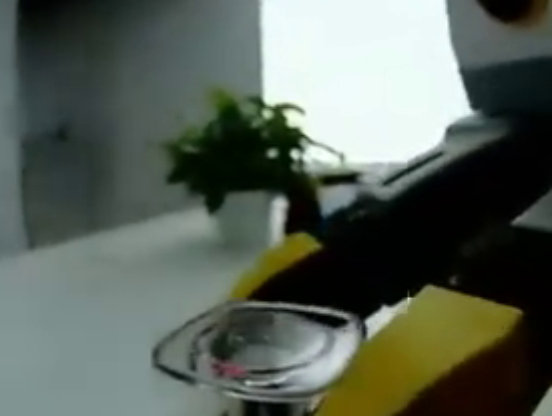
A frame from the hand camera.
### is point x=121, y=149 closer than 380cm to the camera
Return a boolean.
true

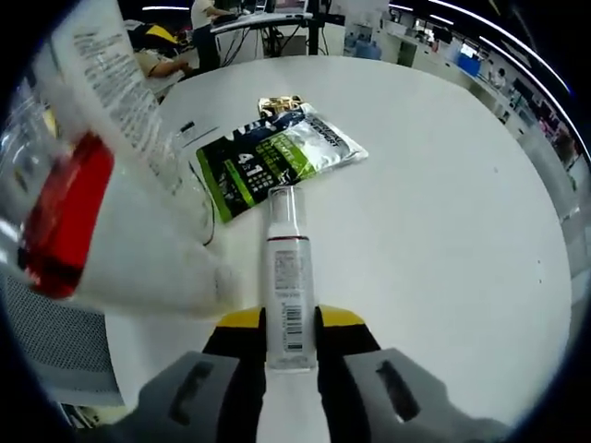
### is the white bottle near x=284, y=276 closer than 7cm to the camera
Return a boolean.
false

